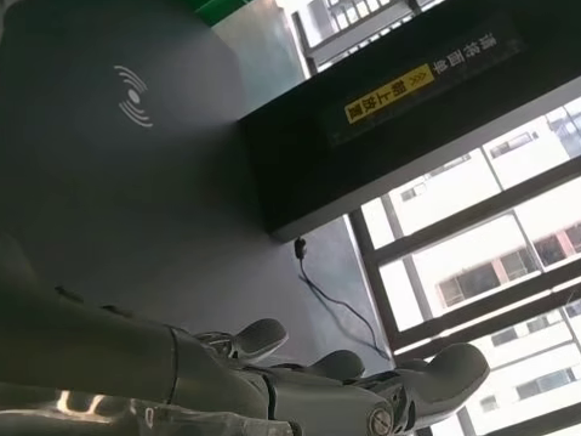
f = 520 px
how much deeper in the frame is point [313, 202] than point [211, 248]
91 mm.
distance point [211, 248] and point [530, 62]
321 mm.
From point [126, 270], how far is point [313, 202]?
232 mm.
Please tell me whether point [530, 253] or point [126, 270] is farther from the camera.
Point [530, 253].
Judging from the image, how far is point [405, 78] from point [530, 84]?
118 mm.
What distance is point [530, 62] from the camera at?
447 mm.
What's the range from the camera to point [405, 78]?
504 mm.
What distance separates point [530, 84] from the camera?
442 mm.
